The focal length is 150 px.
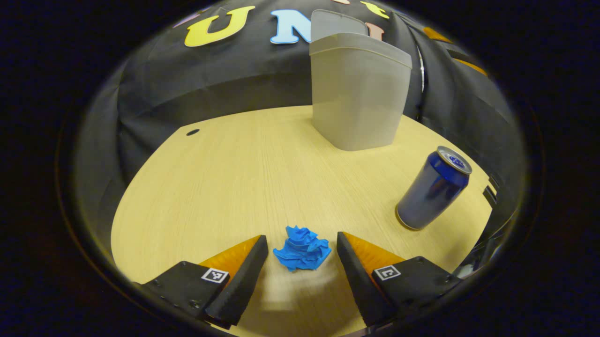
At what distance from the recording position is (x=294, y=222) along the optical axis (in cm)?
19.2

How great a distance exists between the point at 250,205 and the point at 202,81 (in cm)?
74.6

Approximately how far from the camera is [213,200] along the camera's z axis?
0.730 feet

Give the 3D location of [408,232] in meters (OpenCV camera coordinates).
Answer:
(0.162, 0.099, 0.160)

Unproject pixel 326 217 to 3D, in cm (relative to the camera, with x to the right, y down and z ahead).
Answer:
(4.0, 6.9, 19.7)

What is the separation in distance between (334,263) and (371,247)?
0.191 feet

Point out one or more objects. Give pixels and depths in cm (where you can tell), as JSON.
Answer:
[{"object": "table", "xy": [234, 177], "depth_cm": 26.9}, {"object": "crumpled blue paper", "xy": [302, 248]}]

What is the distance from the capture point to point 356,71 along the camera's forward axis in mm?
201

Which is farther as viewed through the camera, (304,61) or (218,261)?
(304,61)

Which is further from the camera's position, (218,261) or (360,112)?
(360,112)

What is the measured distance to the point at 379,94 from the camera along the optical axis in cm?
23.4

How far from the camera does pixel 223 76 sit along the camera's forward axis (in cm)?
50.4

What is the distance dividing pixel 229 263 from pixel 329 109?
14.44 inches

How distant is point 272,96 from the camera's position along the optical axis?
63.4 centimetres

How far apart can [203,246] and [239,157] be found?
23.5 centimetres

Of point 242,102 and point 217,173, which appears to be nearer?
point 217,173

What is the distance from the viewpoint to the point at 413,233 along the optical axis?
0.513 ft

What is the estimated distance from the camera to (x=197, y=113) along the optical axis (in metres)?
0.610
